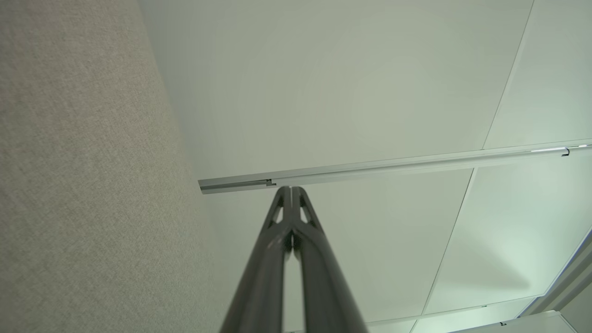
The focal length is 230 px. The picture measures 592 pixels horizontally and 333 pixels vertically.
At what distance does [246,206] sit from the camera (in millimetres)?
859

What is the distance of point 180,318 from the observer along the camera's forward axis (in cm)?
29.4

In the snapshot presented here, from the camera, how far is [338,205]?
879mm

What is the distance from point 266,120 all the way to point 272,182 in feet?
0.757

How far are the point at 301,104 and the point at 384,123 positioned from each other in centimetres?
27.3

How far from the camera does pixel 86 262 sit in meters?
0.172

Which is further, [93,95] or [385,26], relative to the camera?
[385,26]

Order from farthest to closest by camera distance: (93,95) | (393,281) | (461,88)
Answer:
(393,281) → (461,88) → (93,95)

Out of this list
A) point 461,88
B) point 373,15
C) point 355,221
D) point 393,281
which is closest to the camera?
point 373,15

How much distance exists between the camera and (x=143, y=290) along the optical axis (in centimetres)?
23.1

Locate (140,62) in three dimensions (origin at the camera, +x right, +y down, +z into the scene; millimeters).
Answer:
(-200, -151, 293)

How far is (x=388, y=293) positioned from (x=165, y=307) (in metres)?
1.235

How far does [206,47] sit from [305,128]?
0.350m

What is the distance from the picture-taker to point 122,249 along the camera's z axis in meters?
0.211

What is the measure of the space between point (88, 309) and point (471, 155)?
1034 millimetres

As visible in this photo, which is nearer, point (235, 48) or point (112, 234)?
point (112, 234)

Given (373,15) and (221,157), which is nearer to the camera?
(373,15)

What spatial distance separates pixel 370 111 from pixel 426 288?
1.072 meters

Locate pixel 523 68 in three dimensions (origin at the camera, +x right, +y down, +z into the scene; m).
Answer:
(0.709, -0.332, 0.654)

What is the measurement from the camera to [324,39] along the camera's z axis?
1.944 feet

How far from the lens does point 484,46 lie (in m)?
0.611

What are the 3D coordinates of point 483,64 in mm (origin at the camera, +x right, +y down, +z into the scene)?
(560, -331, 638)

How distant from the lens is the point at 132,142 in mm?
249
